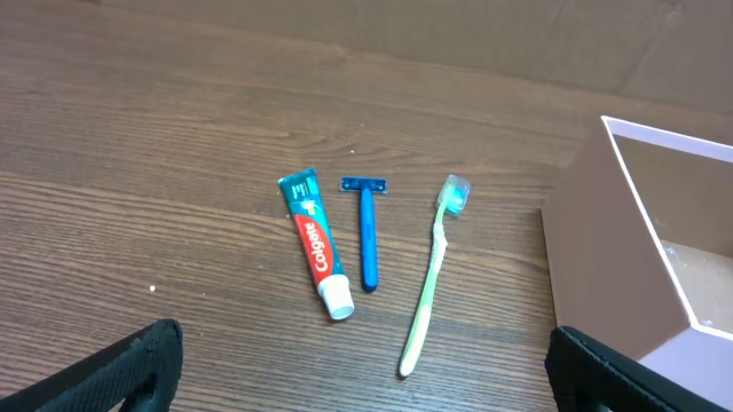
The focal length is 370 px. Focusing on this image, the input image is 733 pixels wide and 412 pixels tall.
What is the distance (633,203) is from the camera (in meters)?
0.226

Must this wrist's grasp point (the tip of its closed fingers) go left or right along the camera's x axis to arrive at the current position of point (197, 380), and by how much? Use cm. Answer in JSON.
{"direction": "left", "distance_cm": 9.4}

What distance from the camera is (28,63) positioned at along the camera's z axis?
1.350 ft

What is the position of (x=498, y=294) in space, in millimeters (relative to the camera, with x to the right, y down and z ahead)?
(98, 66, 278)

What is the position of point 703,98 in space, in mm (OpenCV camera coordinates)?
(522, -168, 572)

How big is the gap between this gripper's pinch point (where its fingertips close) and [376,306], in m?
0.166

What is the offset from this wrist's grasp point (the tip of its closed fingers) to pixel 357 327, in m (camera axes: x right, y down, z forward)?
(-0.006, 0.046, 0.148)

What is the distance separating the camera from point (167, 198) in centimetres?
30.0

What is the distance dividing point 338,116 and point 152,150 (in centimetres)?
19.1

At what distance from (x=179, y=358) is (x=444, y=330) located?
191 millimetres

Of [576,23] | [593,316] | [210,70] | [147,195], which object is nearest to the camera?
[593,316]

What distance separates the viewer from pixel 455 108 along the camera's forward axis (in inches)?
18.69

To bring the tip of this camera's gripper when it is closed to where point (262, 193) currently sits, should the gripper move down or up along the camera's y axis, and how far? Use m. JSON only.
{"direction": "up", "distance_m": 0.045}

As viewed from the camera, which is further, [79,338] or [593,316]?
[593,316]

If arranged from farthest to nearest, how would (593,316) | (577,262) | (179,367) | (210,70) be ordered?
(210,70)
(577,262)
(593,316)
(179,367)

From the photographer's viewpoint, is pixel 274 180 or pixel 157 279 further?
pixel 274 180

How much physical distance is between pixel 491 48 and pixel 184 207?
0.480 m

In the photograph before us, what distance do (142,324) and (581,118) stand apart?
0.548 metres

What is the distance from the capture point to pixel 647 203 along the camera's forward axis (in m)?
0.336

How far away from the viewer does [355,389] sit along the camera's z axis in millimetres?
216

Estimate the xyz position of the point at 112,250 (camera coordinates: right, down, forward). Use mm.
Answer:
(-179, 30, 259)

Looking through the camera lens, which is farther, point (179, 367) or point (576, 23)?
point (576, 23)

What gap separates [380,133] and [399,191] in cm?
9.4

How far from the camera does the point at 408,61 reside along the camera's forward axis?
56.0cm

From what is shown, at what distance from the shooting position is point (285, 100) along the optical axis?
432mm

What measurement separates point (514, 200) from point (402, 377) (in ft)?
0.694

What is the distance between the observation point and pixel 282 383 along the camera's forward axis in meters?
0.212
